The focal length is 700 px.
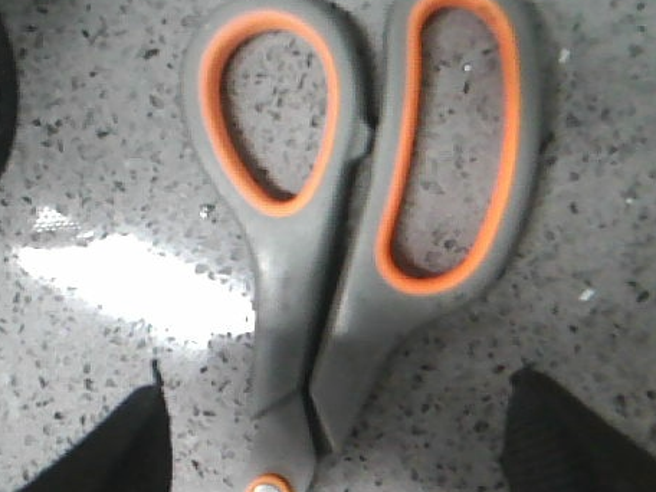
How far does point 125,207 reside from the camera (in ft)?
0.536

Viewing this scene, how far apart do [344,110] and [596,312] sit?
70 millimetres

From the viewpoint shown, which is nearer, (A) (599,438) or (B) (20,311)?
(A) (599,438)

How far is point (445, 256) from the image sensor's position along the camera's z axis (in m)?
0.153

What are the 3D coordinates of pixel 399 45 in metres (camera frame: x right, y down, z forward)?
(0.015, -0.041, 0.144)

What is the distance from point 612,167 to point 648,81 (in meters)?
0.020

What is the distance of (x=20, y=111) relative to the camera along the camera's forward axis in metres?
0.166

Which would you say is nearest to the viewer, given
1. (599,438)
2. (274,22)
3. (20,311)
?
(599,438)

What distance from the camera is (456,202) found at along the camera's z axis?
0.152 metres

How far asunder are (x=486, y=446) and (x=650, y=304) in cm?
4.7

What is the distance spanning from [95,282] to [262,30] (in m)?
0.069

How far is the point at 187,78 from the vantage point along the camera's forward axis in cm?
15.1

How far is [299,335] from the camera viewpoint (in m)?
0.150

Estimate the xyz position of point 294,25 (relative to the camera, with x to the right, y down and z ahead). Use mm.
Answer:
(-7, -46, 146)

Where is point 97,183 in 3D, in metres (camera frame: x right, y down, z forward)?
(-0.053, -0.014, 0.164)

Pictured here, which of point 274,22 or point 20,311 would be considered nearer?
point 274,22

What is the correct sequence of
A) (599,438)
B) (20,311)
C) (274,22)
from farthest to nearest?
(20,311) > (274,22) > (599,438)

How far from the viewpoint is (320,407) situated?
15.1 cm

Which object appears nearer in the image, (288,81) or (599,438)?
(599,438)

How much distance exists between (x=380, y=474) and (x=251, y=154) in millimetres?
78

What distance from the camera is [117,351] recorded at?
0.542ft

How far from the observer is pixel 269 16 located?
146 mm

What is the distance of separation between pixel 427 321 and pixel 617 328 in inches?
1.66
